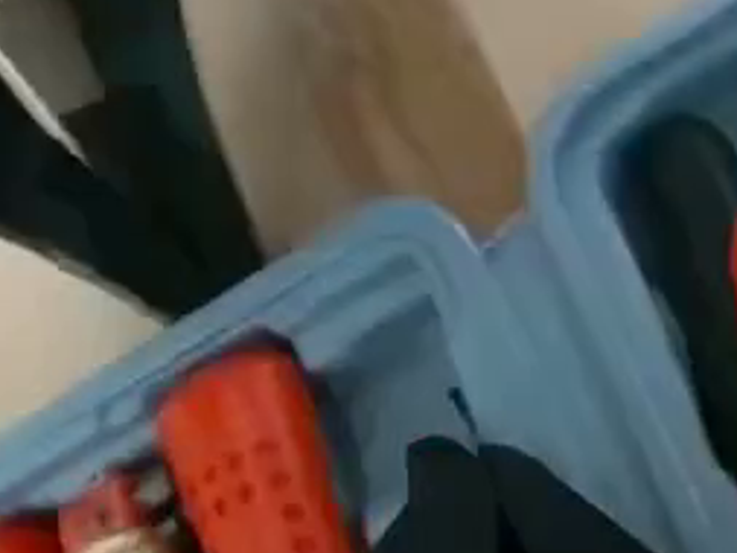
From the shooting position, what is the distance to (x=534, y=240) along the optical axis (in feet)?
0.388

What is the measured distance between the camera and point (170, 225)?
0.146 meters

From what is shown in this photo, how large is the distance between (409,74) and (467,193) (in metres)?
0.025

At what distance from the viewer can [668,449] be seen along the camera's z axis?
10.2 cm

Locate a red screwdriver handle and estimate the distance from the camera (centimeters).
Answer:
[249, 490], 12.7 centimeters

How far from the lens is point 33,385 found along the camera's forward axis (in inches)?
7.56

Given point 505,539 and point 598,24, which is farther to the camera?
point 598,24

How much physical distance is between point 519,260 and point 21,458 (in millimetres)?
80

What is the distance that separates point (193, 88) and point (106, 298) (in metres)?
0.058

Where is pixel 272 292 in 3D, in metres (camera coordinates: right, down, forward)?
(-0.013, 0.002, 0.134)

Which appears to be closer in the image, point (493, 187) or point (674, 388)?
point (674, 388)

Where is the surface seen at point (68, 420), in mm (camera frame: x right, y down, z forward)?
(-44, 21, 141)

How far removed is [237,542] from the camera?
0.408 feet

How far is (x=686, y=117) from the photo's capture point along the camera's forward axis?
0.390 ft

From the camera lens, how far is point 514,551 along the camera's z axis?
8.1 centimetres

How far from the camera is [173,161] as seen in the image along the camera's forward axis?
144mm

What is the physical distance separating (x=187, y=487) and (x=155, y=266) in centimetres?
3.4

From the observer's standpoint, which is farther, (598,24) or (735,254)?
(598,24)
